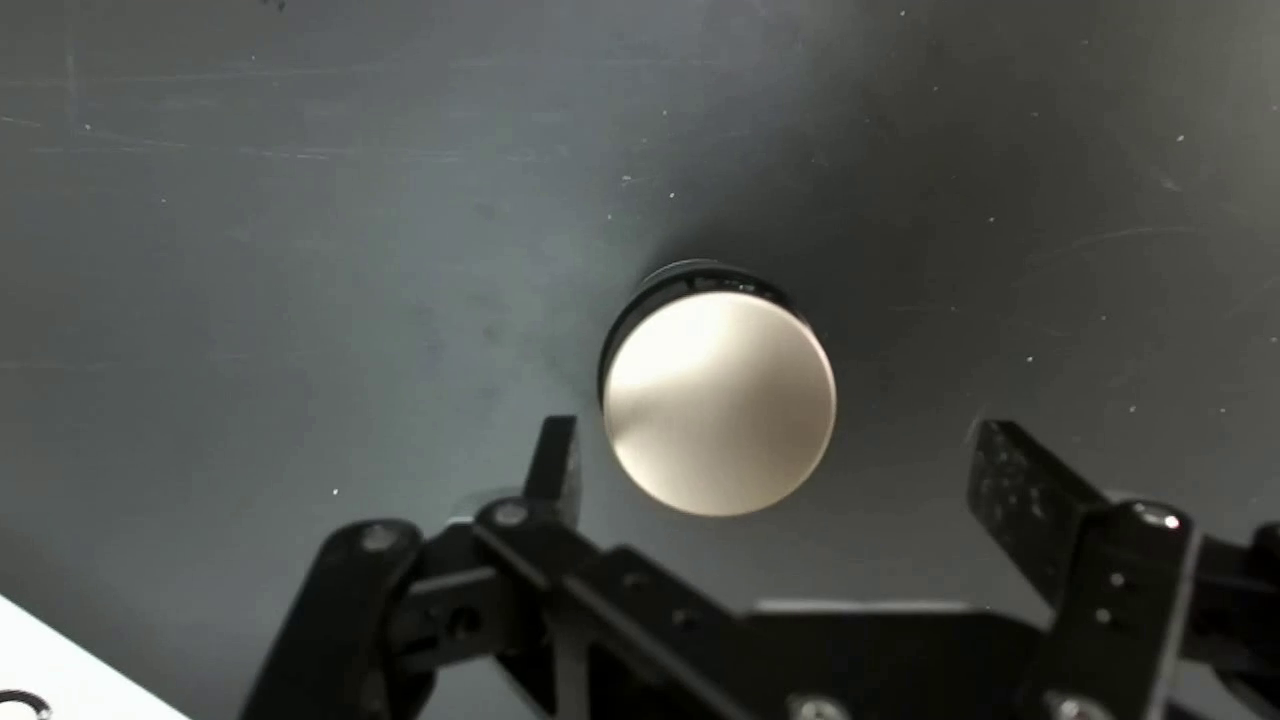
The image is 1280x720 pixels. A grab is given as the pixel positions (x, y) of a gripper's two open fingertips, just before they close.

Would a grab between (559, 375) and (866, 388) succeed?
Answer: Yes

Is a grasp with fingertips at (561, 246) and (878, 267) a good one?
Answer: No

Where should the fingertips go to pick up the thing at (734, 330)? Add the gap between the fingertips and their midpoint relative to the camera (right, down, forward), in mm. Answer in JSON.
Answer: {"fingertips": [[576, 416], [851, 344]], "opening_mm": 76, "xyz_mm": [18, 5, 198]}

